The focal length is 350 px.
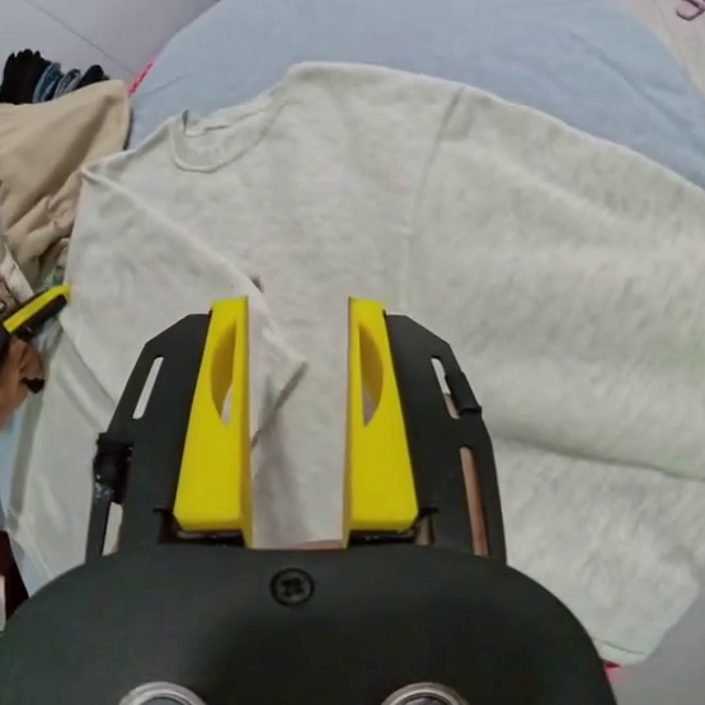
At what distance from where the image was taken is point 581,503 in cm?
16.6

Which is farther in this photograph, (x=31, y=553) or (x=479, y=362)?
(x=31, y=553)

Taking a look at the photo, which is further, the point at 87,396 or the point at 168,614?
the point at 87,396

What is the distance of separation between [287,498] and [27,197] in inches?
29.24

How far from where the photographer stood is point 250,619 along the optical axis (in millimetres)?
44

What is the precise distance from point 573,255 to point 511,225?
0.146 feet

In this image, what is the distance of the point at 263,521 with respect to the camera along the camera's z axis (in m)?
0.257

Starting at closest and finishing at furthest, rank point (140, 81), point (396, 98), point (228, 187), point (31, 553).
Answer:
point (396, 98) → point (228, 187) → point (31, 553) → point (140, 81)

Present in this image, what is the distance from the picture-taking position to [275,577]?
0.163 ft

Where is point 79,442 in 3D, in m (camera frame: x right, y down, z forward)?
(-0.385, 0.142, 0.404)

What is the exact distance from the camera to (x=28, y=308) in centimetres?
43.0

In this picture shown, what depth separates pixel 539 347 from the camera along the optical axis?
0.189 meters

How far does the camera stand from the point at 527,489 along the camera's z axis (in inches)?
7.05

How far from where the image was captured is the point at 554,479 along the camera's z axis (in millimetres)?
176

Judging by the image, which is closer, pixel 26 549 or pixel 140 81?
pixel 26 549

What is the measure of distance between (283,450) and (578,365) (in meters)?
0.206

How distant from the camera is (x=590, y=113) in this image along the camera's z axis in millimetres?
200

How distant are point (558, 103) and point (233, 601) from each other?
339 millimetres

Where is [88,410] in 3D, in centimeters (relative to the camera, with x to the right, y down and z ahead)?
(-36.5, 9.2, 40.4)

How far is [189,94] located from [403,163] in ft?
1.698

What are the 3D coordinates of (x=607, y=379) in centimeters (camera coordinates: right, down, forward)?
(14.1, 1.7, 17.0)

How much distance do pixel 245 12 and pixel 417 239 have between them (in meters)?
0.708

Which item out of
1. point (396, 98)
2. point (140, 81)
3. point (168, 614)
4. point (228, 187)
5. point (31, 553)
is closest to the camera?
point (168, 614)
